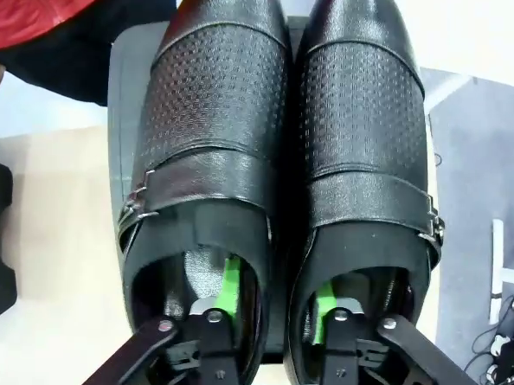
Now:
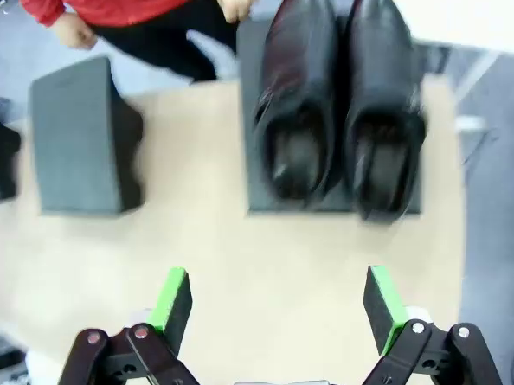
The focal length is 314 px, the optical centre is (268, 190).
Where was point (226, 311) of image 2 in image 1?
out of view
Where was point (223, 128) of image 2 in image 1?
[108, 198]
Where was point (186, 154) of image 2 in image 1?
[63, 234]
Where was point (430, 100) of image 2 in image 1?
hidden
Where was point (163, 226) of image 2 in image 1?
[50, 327]
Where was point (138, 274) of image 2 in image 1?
[35, 378]
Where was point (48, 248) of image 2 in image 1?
out of view
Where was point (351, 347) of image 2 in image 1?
out of view
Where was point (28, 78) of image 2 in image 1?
out of view
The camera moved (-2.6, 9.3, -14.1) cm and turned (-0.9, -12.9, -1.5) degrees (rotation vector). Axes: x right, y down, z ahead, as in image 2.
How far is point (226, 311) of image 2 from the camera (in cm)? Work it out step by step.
In image 1: out of view, so can't triangulate
Depth: about 43.5 cm
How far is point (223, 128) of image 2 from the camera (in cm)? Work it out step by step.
In image 1: (108, 198)
Lens distortion: too large to triangulate
Depth: about 45.9 cm
